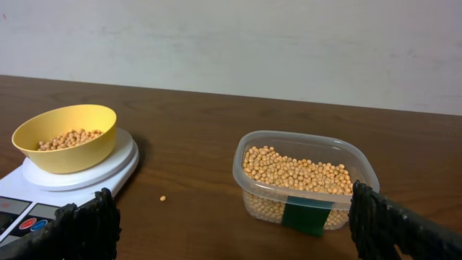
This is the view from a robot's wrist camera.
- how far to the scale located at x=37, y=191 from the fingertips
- 12.3 inches
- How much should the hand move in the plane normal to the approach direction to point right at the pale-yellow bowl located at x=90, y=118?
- left by 8.3 inches, then down by 2.4 inches
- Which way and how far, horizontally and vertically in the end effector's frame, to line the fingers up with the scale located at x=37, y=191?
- left by 9.4 inches, then down by 4.7 inches
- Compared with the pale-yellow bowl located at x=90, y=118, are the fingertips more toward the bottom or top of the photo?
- bottom
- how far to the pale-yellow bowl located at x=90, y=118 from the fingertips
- 13.3 inches
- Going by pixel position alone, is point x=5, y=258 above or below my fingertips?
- below
